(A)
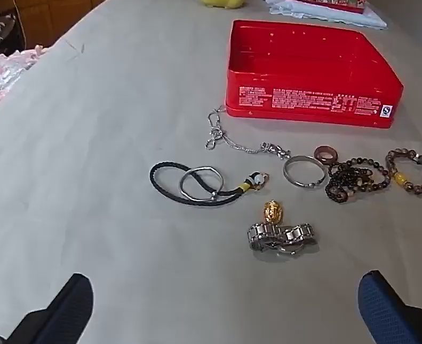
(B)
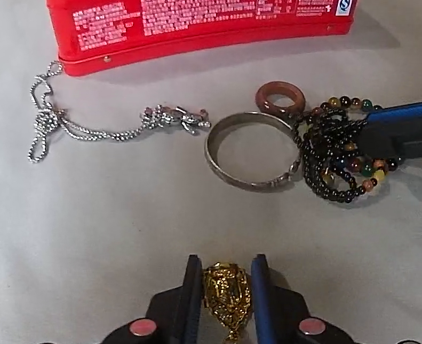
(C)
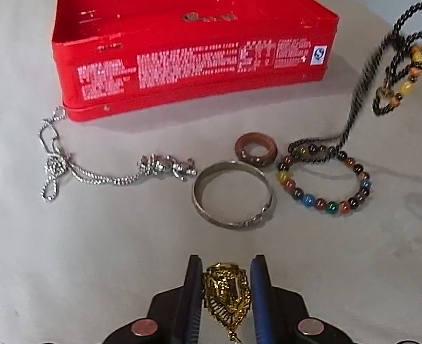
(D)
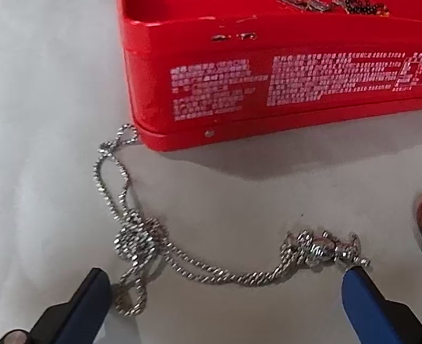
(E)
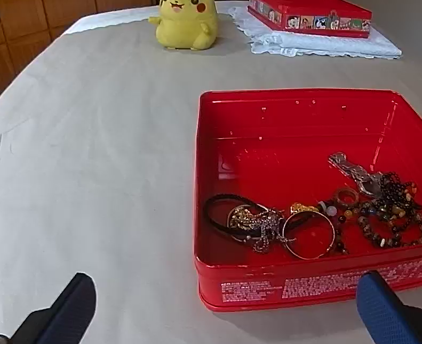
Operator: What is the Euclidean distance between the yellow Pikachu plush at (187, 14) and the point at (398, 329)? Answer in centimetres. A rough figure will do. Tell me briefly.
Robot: Approximately 61 centimetres.
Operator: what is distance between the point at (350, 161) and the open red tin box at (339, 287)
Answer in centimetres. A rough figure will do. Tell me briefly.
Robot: 19 centimetres or so.
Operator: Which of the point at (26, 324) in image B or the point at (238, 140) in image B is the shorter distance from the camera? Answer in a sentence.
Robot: That would be the point at (26, 324) in image B.
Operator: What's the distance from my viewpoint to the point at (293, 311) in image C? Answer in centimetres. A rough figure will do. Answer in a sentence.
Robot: It's about 9 centimetres away.
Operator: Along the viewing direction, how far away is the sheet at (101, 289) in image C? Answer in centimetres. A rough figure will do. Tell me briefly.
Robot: Approximately 15 centimetres.
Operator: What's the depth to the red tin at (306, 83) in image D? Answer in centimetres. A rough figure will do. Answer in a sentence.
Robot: That's 14 centimetres.
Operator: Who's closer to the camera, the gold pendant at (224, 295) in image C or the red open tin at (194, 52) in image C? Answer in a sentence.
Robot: The gold pendant is in front.
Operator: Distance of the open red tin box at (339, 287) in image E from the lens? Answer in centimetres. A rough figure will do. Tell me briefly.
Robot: Roughly 22 centimetres from the viewpoint.
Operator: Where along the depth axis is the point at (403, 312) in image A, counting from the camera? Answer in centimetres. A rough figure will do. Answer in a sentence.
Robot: I'd say 8 centimetres.
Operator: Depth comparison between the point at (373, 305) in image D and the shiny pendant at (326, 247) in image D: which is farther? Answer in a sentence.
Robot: The shiny pendant at (326, 247) in image D is more distant.
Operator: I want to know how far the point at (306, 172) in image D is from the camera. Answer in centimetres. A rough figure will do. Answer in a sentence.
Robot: That's 15 centimetres.
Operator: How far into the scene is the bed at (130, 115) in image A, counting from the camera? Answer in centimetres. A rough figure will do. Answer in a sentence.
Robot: I'd say 44 centimetres.
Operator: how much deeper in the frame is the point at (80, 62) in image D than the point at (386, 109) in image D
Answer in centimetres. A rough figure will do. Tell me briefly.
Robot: About 3 centimetres further away.
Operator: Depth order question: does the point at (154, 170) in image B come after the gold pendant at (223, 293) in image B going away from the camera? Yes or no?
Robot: Yes
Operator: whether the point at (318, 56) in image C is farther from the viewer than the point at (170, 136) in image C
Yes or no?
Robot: Yes
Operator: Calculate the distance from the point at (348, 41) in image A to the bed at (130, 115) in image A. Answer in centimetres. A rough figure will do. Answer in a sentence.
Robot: It's about 42 centimetres.
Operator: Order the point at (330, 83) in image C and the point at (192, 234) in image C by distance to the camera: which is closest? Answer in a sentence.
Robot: The point at (192, 234) in image C sits closer.
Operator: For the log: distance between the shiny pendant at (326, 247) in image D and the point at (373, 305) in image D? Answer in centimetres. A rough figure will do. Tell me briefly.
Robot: 4 centimetres
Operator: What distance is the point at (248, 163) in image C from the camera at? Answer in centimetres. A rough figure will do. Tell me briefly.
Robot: Close to 21 centimetres.
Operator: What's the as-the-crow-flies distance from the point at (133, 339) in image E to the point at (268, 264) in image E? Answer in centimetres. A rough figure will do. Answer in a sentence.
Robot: It's about 12 centimetres.
